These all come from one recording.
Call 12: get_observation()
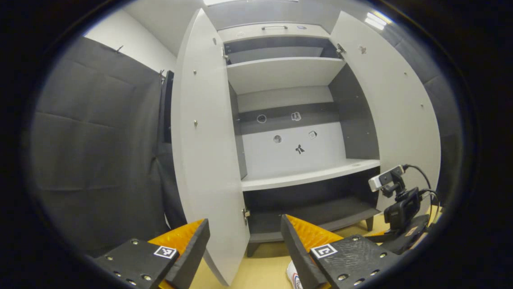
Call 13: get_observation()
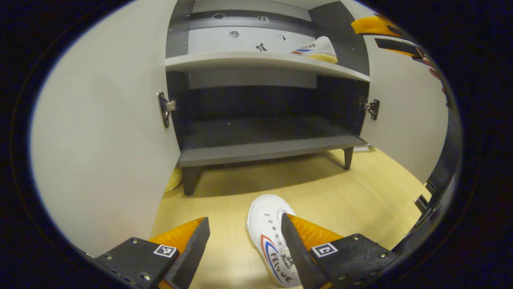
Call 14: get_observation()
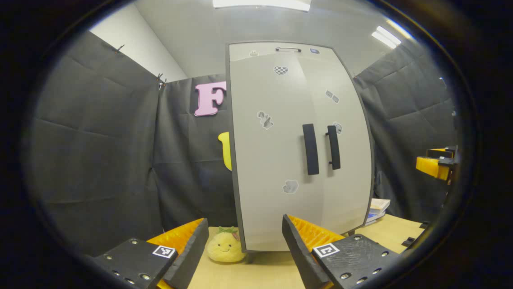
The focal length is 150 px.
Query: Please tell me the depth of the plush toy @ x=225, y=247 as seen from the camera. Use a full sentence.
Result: The plush toy @ x=225, y=247 has a depth from the camera of 52.0 cm.
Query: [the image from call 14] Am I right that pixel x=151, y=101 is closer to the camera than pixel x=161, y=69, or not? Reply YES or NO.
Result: YES
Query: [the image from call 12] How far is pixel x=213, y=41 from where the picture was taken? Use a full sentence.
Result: Relative to the camera, pixel x=213, y=41 sits at a depth of 36.4 cm.
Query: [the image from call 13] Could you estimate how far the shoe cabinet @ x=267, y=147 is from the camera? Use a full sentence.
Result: The distance from the camera to the shoe cabinet @ x=267, y=147 is 29.8 cm.
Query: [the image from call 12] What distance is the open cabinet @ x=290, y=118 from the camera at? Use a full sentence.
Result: The open cabinet @ x=290, y=118 is at a depth of 72.3 cm.
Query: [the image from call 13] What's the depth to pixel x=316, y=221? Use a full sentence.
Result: Pixel x=316, y=221 has a depth from the camera of 25.5 cm.
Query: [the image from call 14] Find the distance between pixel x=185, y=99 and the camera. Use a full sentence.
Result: The estimated depth of pixel x=185, y=99 from the camera is 118.0 cm.
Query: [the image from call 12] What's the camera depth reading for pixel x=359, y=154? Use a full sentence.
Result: Pixel x=359, y=154 lies at roughly 52.0 cm from the camera.
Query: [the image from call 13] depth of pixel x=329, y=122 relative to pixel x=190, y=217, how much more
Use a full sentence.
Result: From the camera, pixel x=329, y=122 is more distant than pixel x=190, y=217 by 22.3 cm.
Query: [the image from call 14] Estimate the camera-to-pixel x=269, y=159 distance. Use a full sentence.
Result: Measured from the camera, pixel x=269, y=159 is 45.8 cm away.
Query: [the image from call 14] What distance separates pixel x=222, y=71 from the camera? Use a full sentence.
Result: Seen from the camera, pixel x=222, y=71 lies at a depth of 296.2 cm.
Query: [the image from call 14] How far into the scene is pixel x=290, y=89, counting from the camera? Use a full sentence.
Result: The range from the camera to pixel x=290, y=89 is 49.0 cm.
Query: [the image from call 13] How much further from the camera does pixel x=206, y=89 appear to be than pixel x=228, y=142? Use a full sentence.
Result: The range offset of pixel x=206, y=89 beyond pixel x=228, y=142 is 13.6 cm.
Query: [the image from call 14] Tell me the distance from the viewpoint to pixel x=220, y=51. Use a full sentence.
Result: From where the picture was taken, pixel x=220, y=51 is about 227.8 cm away.
